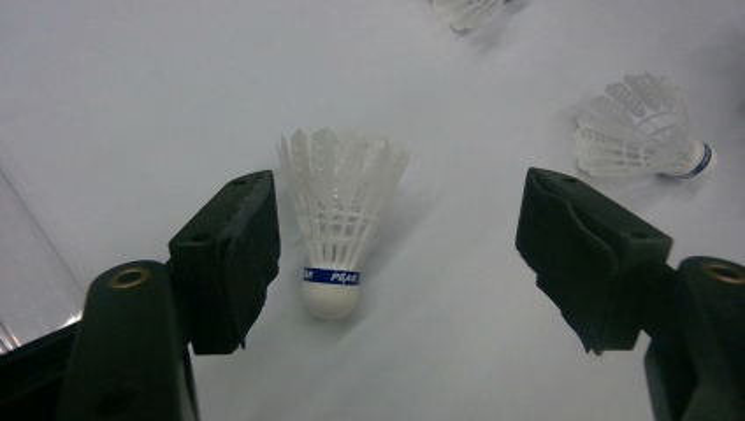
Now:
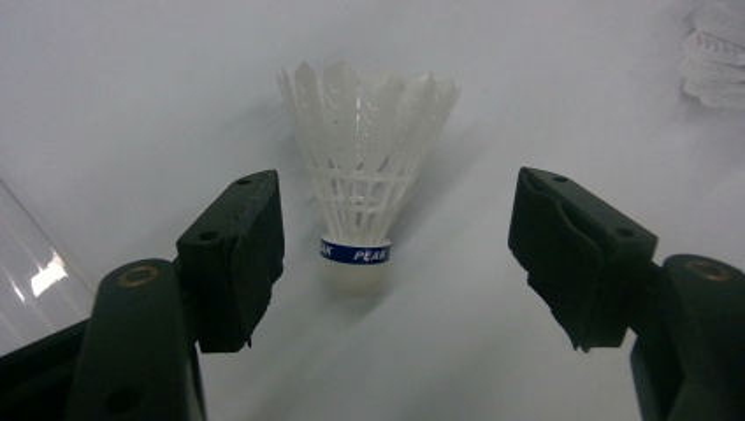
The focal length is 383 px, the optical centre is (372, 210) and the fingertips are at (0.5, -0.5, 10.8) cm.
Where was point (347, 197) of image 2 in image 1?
[326, 228]
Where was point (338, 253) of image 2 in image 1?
[318, 275]
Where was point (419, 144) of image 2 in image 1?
[381, 190]
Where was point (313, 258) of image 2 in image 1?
[297, 288]
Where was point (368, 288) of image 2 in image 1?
[344, 307]
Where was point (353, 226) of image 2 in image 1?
[330, 253]
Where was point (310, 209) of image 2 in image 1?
[297, 248]
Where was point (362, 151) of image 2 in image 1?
[339, 193]
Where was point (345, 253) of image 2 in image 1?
[323, 275]
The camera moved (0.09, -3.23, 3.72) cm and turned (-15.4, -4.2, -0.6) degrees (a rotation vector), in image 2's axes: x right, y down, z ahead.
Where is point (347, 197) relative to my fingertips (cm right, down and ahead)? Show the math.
In image 1: (326, 228)
Lens distortion: small
Corrected for the turn = (326, 228) rotated by (15.4, 4.2, 0.6) degrees = (354, 123)
Disparity in y = 123 - 197 = -74 px
Pixels from centre = 123 - 210 = -87 px
Depth = (focal length * move down - pixels from centre * move ahead) / disparity = (383 * (-3.23) - (-87) * 3.72) / (-74) = (-1237.09 - (-323.64)) / (-74) = -913.45 / (-74) = 12.3 cm
Right of the camera = (x - centre x) * depth / focal length = (347 - 372) * 12.3 / 383 = -0.8 cm
Down from the camera = (y - centre y) * depth / focal length = (197 - 210) * 12.3 / 383 = -0.4 cm
From the fingertips = (right, down, depth) - fingertips = (-0.8, -0.4, 12.3) - (0.5, -0.5, 10.8) = (-1.3, 0.1, 1.5) cm
Is that point where the fingertips would close? no
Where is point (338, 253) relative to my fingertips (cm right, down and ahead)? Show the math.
In image 1: (318, 275)
Lens distortion: small
Corrected for the turn = (318, 275) rotated by (15.4, 4.2, 0.6) degrees = (347, 171)
Disparity in y = 171 - 253 = -82 px
Pixels from centre = 171 - 210 = -39 px
Depth = (focal length * move down - pixels from centre * move ahead) / disparity = (383 * (-3.23) - (-39) * 3.72) / (-82) = (-1237.09 - (-145.08)) / (-82) = -1092.01 / (-82) = 13.3 cm
Right of the camera = (x - centre x) * depth / focal length = (338 - 372) * 13.3 / 383 = -1.2 cm
Down from the camera = (y - centre y) * depth / focal length = (253 - 210) * 13.3 / 383 = 1.5 cm
From the fingertips = (right, down, depth) - fingertips = (-1.2, 1.5, 13.3) - (0.5, -0.5, 10.8) = (-1.7, 2.0, 2.5) cm
Is that point where the fingertips would close? no
